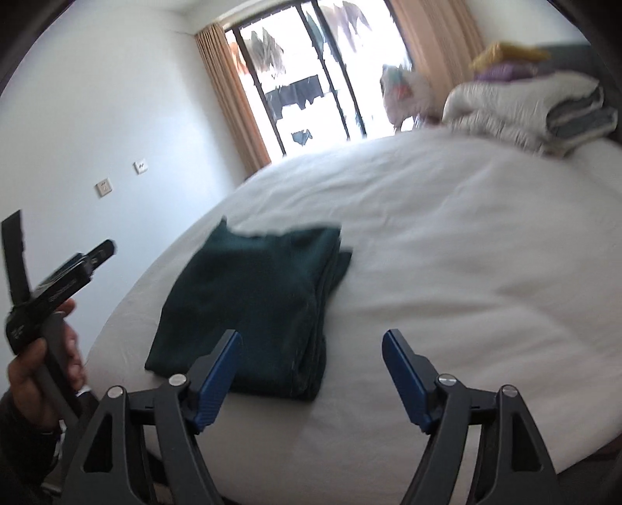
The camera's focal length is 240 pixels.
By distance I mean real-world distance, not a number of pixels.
> Q: distance between the point at x=360, y=169 and the point at x=173, y=334? Roughly is fine.
0.67 meters.
> Of the point at x=355, y=326 and the point at x=360, y=169, which sits deeper in the scene?
The point at x=360, y=169.
> Compute the depth of the point at x=173, y=334 in camera coordinates. Roughly is fine.
0.27 meters.
> I want to know how far the point at x=148, y=311 is from the point at x=355, y=326. Roughly is fine.
0.41 meters.
> Out of the point at x=517, y=254 and the point at x=411, y=435, which one is the farther away?
The point at x=517, y=254.
> Could you estimate how far the point at x=148, y=311 is from the camera? Roughly is fine.
0.40 meters.
> what depth is the point at x=291, y=243 at
Roughly is fine.
0.38 meters.
